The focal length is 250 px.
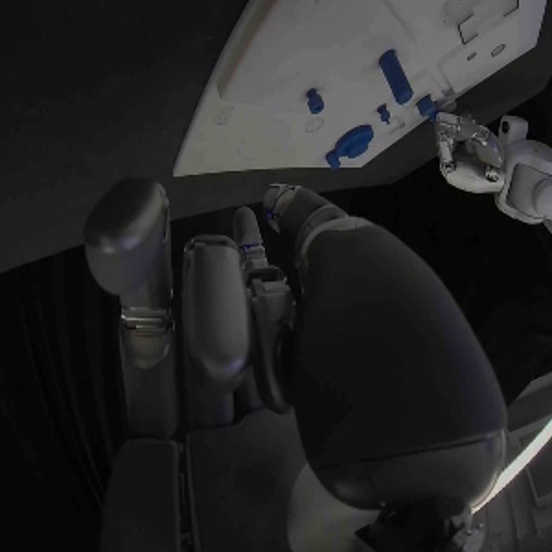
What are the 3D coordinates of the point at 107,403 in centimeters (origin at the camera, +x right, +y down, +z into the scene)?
(-64.7, 39.1, 79.5)

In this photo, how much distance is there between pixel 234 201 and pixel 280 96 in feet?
0.774

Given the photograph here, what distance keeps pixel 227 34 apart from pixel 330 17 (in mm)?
65

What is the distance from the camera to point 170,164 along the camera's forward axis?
229mm

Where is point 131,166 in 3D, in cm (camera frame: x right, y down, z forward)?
(-13.6, -7.8, 20.2)

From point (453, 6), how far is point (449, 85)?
6.99 inches

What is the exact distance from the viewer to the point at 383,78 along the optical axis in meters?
0.192

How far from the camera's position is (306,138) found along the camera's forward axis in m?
0.287

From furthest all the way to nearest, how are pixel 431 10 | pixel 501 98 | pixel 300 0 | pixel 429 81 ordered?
pixel 501 98 > pixel 429 81 > pixel 431 10 > pixel 300 0

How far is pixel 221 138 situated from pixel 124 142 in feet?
0.289

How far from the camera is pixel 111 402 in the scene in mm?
799

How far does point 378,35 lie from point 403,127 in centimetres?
26.1

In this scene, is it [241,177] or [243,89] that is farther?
[241,177]

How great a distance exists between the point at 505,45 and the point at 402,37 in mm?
206

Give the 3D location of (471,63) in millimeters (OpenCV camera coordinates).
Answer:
(244, -218, 204)

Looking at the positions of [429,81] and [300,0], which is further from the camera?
[429,81]

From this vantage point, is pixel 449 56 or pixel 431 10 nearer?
pixel 431 10

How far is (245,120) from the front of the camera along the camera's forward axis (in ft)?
0.679

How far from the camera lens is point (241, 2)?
0.361 feet

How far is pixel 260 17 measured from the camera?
10.7cm

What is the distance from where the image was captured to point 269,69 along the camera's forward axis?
141mm

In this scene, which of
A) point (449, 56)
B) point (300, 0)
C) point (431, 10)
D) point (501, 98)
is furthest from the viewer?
point (501, 98)

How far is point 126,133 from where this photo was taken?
0.165 metres
